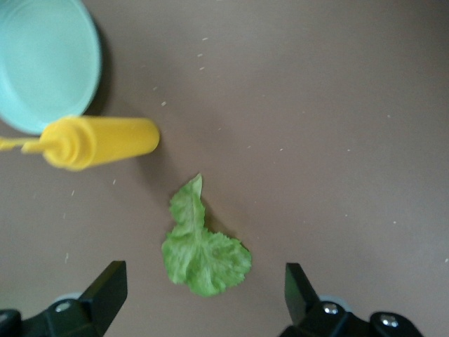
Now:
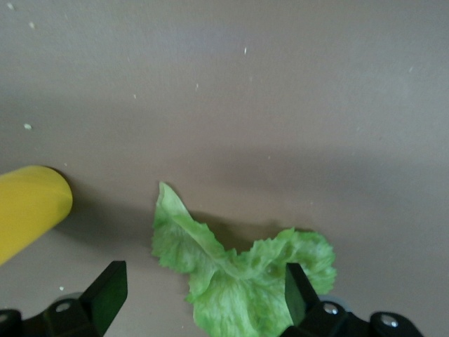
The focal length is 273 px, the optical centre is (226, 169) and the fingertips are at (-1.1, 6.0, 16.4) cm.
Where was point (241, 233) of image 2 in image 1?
[216, 224]
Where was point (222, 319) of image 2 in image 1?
[175, 255]
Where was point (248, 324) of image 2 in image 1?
[185, 268]
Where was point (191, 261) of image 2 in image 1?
[183, 218]
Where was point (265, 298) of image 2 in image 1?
[202, 263]
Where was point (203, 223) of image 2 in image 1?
[204, 206]
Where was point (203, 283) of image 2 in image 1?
[180, 233]
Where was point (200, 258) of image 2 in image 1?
[189, 219]
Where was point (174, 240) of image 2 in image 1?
[184, 202]
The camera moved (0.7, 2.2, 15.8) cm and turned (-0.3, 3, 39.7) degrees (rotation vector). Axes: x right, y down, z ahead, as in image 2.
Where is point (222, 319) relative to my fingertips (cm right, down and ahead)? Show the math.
Same point in image 1: (175, 255)
Lens distortion: small
Without the rotation = (175, 255) rotated by (0.3, -3, -39.7) degrees = (228, 271)
Shift in y = 271 - 319 = -48 px
Pixels from centre = 271 - 169 = 102 px
Depth = (focal length * move down - pixels from centre * move ahead) / shift = (273 * 2.2 - 102 * 15.8) / (-48) = (600.6 - 1611.6) / (-48) = -1011 / (-48) = 21.1 cm
Right of the camera: about -0.3 cm
Down from the camera: about 11.8 cm
From the fingertips = (right, down, depth) - fingertips = (-0.3, 11.8, 21.1) - (-1.1, 6.0, 16.4) = (0.8, 5.8, 4.7) cm
Between the fingers? no
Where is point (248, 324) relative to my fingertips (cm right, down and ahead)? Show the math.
Same point in image 1: (185, 268)
Lens distortion: small
Without the rotation = (185, 268) rotated by (0.3, -3, -39.7) degrees = (244, 275)
Shift in y = 275 - 324 = -49 px
Pixels from centre = 275 - 169 = 106 px
Depth = (focal length * move down - pixels from centre * move ahead) / shift = (273 * 2.2 - 106 * 15.8) / (-49) = (600.6 - 1674.8) / (-49) = -1074.2 / (-49) = 21.9 cm
Right of the camera = (x - centre x) * depth / focal length = (248 - 226) * 21.9 / 273 = 1.8 cm
Down from the camera = (y - centre y) * depth / focal length = (324 - 169) * 21.9 / 273 = 12.4 cm
From the fingertips = (right, down, depth) - fingertips = (1.8, 12.4, 21.9) - (-1.1, 6.0, 16.4) = (2.9, 6.4, 5.5) cm
Between the fingers? no
